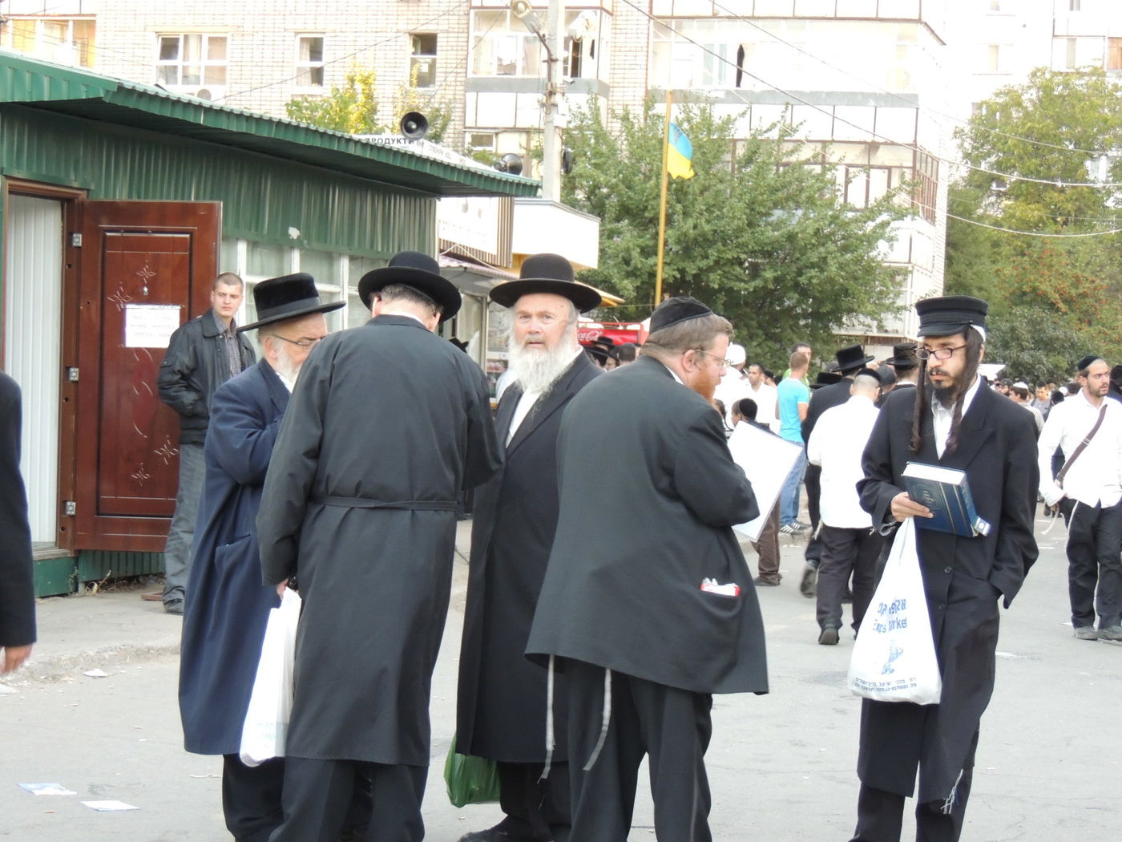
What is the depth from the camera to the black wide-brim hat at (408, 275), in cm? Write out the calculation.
Opposite edges: (358, 282), (461, 303)
Real span parallel to the image plane ≈ 30.6 cm
Apparent span = √((461 − 358)² + (303 − 282)²) = 105 px
Focal length ≈ 2910 px
Depth = focal length × real span ÷ apparent span = 2910 × 30.6 ÷ 105 = 848.1 cm
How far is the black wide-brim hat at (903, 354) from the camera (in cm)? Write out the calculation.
Opposite edges: (889, 361), (918, 361)
Real span parallel to the image plane ≈ 20.7 cm
Apparent span = 918 − 889 = 29 px
Depth = focal length × real span ÷ apparent span = 2910 × 20.7 ÷ 29 = 2077.1 cm
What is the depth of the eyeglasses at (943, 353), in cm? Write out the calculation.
Opposite edges: (915, 349), (965, 347)
Real span parallel to the image plane ≈ 14.5 cm
Apparent span = √((965 − 915)² + (349 − 347)²) = 50 px
Depth = focal length × real span ÷ apparent span = 2910 × 14.5 ÷ 50 = 843.9 cm
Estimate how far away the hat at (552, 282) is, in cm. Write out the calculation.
Opposite edges: (489, 292), (602, 300)
Real span parallel to the image plane ≈ 35.0 cm
Apparent span = √((602 − 489)² + (300 − 292)²) = 113 px
Depth = focal length × real span ÷ apparent span = 2910 × 35.0 ÷ 113 = 901.3 cm
